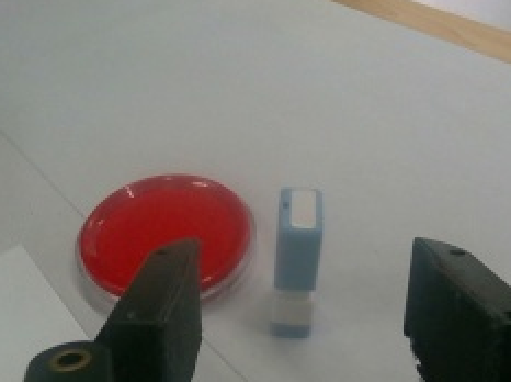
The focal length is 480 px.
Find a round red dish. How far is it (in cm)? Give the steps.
Pixel: (165, 209)
Endpoints: (80, 236), (251, 236)
Size in the image = 251 − 80 = 171 px
Physical size ≈ 7.7 cm
Depth = focal length × physical size / size in the image = 480 × 7.7 / 171 = 21.6 cm
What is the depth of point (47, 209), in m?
0.246
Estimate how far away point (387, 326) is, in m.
0.195
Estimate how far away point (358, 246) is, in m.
0.224
